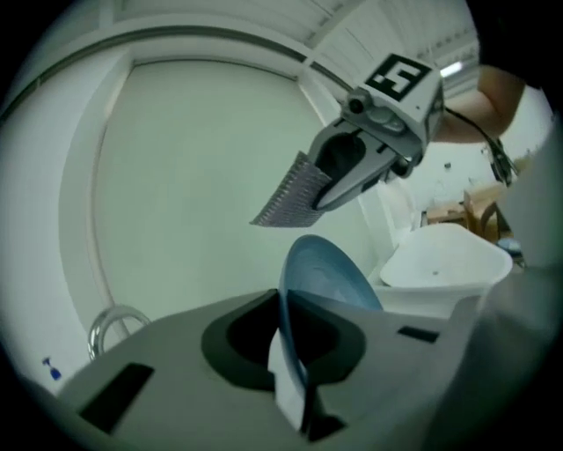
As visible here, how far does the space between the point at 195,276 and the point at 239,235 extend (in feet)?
0.67

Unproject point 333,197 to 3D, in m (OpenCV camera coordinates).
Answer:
(0.056, -0.028, 0.132)

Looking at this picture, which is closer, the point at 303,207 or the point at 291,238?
the point at 303,207

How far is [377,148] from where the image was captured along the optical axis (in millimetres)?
105

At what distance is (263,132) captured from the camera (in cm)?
63.4

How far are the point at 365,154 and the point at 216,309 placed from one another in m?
0.18

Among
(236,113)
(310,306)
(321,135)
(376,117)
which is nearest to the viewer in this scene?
(310,306)

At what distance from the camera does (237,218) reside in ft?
1.57

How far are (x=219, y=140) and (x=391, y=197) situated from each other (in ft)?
7.03

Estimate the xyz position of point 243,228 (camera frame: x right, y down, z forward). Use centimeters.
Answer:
(-13.8, 1.5, 48.2)

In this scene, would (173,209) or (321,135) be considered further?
(173,209)

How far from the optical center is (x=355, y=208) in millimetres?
953

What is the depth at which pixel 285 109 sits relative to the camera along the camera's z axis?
79.2cm

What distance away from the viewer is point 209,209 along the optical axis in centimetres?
43.5

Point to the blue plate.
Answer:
(323, 275)

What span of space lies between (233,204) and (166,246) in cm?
27.1

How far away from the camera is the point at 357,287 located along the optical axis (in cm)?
19.0

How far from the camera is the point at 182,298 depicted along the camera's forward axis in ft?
1.09
